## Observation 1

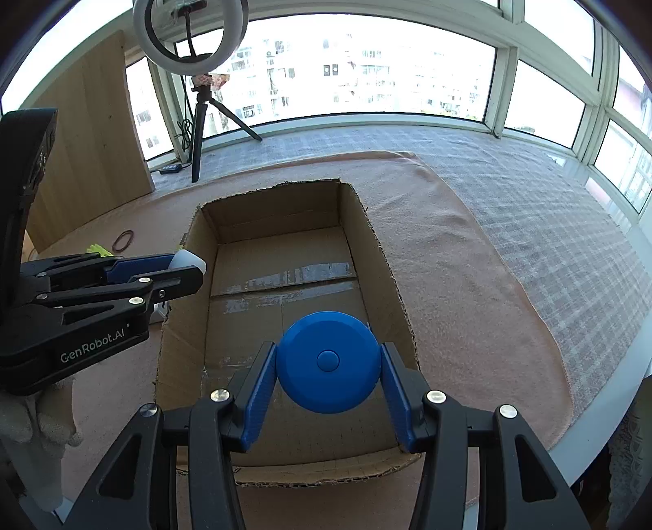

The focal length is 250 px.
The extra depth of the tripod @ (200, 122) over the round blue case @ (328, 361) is 256 millimeters.
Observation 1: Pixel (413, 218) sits 310 millimeters from the camera.
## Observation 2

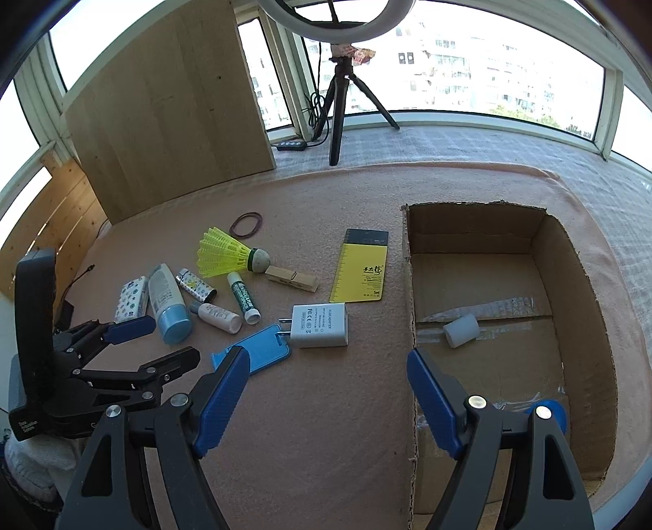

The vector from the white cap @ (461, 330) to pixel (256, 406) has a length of 189 millimeters.
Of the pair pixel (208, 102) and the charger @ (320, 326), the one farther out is pixel (208, 102).
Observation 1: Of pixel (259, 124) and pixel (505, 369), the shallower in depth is pixel (505, 369).
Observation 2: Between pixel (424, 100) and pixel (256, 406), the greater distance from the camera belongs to pixel (424, 100).
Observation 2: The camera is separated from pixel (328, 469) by 159 millimeters.
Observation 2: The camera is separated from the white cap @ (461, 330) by 185 millimeters.
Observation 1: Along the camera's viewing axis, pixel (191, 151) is 463 millimeters out.
